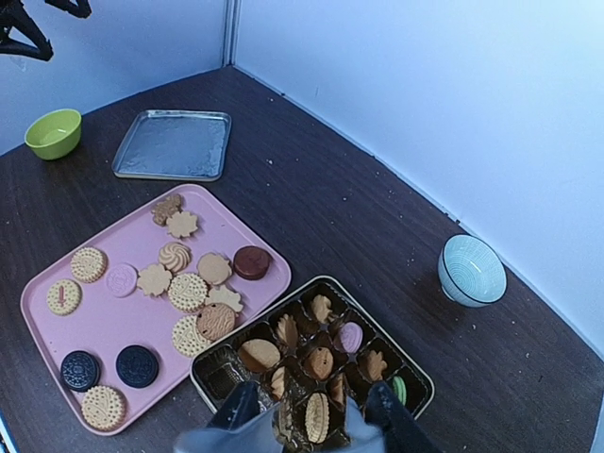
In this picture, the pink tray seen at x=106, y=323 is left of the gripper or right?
Pretty sure it's left.

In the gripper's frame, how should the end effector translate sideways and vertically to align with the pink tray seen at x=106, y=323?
Move the gripper 22.9 centimeters left and 13.7 centimeters down.

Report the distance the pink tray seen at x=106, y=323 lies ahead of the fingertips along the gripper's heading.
About 16.9 centimeters along the axis.

